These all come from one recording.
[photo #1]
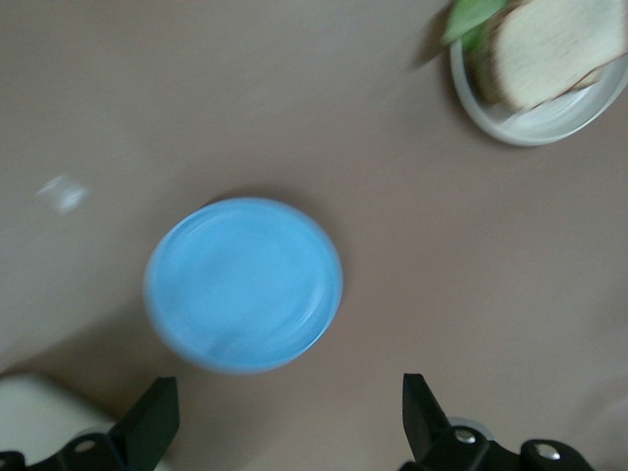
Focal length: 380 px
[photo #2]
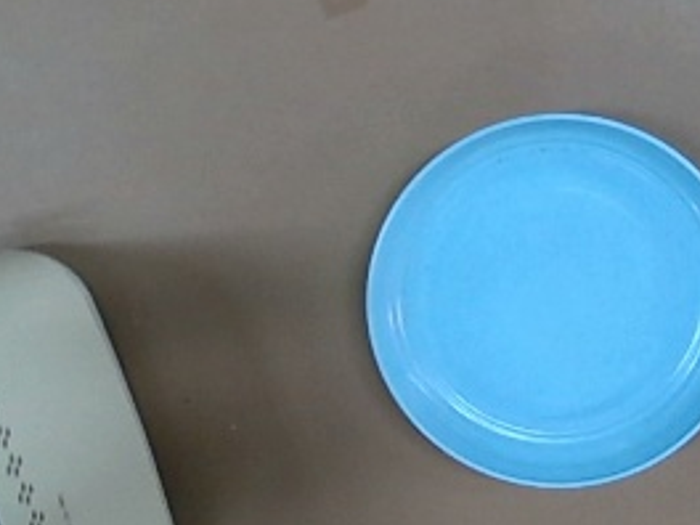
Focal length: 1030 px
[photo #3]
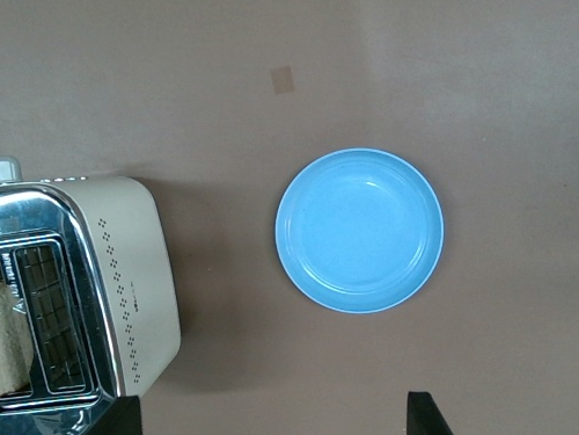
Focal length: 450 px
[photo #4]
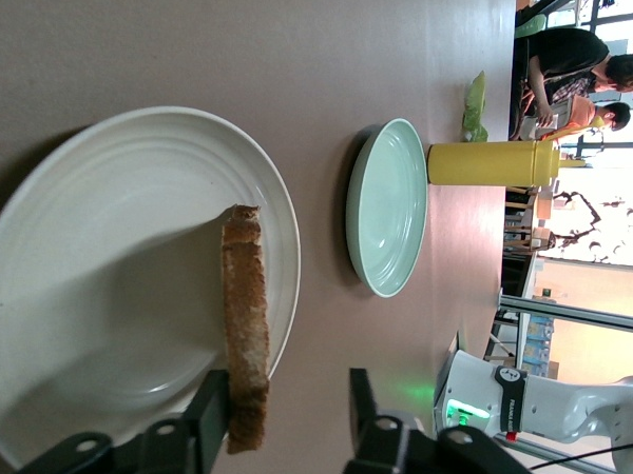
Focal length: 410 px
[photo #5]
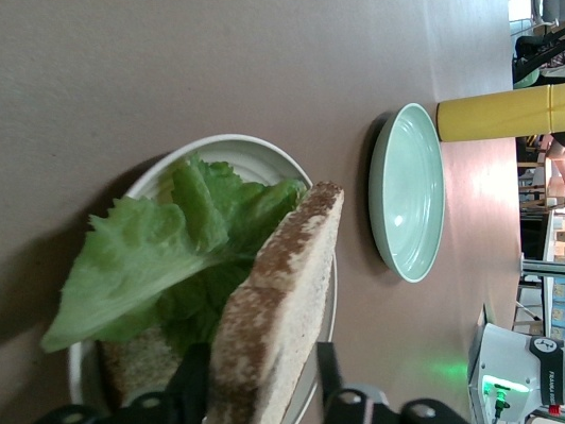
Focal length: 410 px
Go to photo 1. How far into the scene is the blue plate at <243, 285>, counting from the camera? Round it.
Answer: ~42 cm
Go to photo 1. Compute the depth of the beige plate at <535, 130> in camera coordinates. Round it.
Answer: ~41 cm
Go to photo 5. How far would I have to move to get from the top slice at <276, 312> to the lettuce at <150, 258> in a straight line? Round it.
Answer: ~7 cm
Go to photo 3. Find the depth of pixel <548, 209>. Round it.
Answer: ~53 cm
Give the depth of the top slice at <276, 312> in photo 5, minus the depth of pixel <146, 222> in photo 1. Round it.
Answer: -25 cm
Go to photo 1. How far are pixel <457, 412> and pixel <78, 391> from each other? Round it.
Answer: ~49 cm
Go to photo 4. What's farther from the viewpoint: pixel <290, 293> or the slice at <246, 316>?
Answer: Pixel <290, 293>
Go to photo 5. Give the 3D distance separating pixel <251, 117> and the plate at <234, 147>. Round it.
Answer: ~5 cm
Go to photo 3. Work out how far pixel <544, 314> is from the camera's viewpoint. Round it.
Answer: ~54 cm
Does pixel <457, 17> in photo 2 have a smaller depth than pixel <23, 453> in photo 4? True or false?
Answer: False
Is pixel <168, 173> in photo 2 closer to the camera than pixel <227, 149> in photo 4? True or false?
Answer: False
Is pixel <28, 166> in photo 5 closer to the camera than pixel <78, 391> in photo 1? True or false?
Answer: True
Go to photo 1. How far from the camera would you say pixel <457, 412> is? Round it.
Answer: ~53 cm
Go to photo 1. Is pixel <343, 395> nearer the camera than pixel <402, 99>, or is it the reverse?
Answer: Pixel <402, 99>
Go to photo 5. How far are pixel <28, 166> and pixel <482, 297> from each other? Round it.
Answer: ~93 cm
